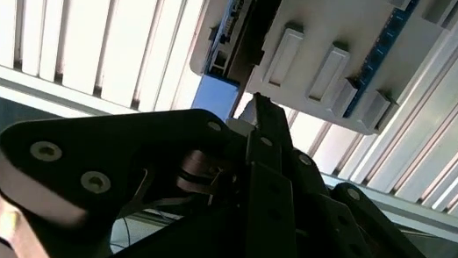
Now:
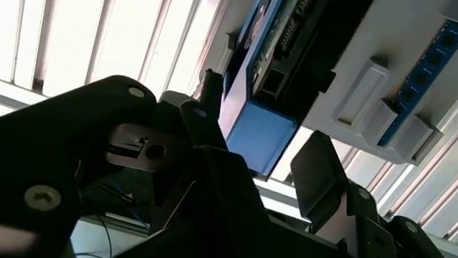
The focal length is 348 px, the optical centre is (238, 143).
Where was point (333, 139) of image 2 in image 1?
[309, 115]
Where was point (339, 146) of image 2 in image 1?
[313, 120]
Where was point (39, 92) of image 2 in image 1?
[60, 83]
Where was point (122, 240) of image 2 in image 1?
[140, 228]
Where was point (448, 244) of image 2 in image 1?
[422, 208]
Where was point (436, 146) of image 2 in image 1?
[400, 118]
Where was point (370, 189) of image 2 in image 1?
[345, 159]
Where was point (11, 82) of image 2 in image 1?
[37, 75]
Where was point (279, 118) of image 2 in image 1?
[227, 85]
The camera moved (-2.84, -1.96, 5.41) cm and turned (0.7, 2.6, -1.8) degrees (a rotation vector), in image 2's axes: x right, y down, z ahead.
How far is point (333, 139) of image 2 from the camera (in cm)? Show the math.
In image 1: (309, 115)
Lens distortion: small
Without the rotation = (309, 115) rotated by (-0.7, -2.6, 1.8) degrees = (293, 121)
Parallax in x = 293 - 333 = -40 px
Pixels from centre = 293 - 238 = 55 px
Depth = (focal length * move right - pixels from centre * move ahead) / parallax = (348 * (-2.84) - 55 * 5.41) / (-40) = (-988.32 - 297.55) / (-40) = -1285.87 / (-40) = 32.1 cm
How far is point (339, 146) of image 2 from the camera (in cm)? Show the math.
In image 1: (313, 120)
Lens distortion: small
Without the rotation = (313, 120) rotated by (-0.7, -2.6, 1.8) degrees = (297, 127)
Parallax in x = 297 - 339 = -42 px
Pixels from centre = 297 - 238 = 59 px
Depth = (focal length * move right - pixels from centre * move ahead) / parallax = (348 * (-2.84) - 59 * 5.41) / (-42) = (-988.32 - 319.19) / (-42) = -1307.51 / (-42) = 31.1 cm
